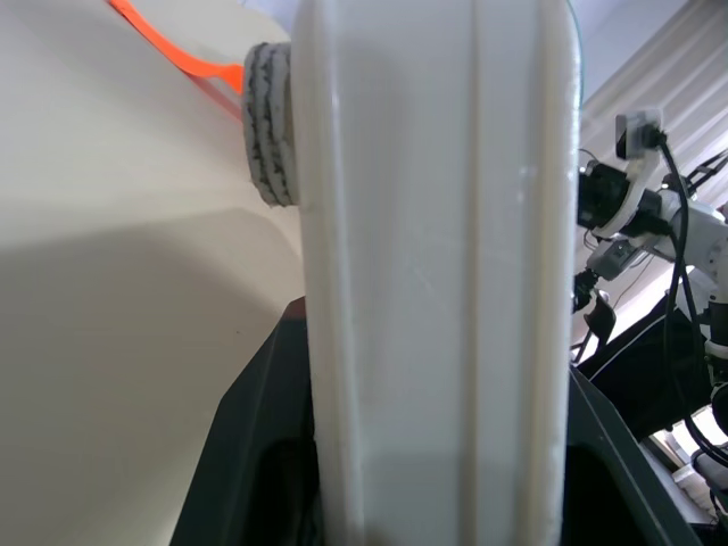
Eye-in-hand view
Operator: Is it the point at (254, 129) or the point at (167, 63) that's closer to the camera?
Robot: The point at (254, 129).
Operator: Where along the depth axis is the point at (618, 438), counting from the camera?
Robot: 6.7 centimeters.
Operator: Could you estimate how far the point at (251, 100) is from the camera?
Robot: 6.4 centimeters.
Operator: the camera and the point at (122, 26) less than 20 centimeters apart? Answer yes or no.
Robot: No.
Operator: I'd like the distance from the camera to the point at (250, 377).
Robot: 6.9 centimeters.
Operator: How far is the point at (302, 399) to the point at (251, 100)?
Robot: 4.4 centimeters.
